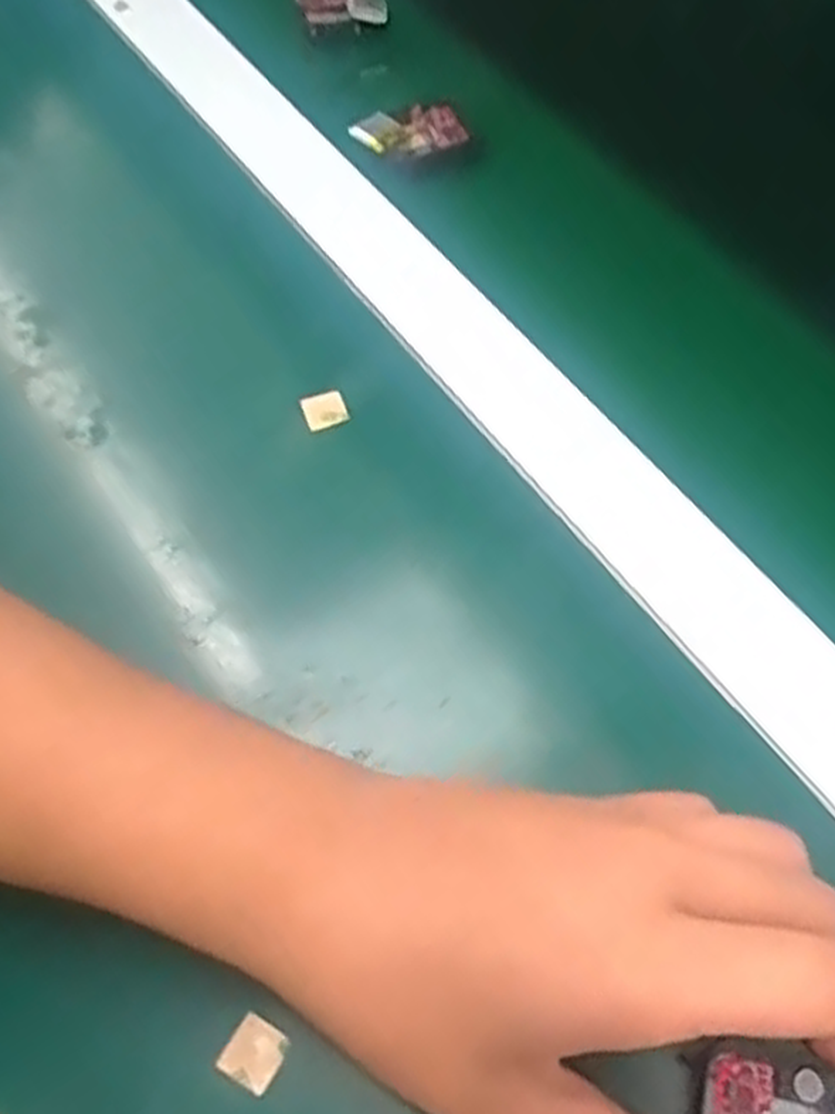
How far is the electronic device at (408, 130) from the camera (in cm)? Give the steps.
Edges: (357, 142), (463, 123)
Physical span: about 4.9 cm
Apparent span = sqrt((463 - 357)^2 + (142 - 123)^2) = 108 px
Focal length: about 980 px
Depth = focal length * physical span / apparent span = 980 * 4.9 / 108 = 44.5 cm
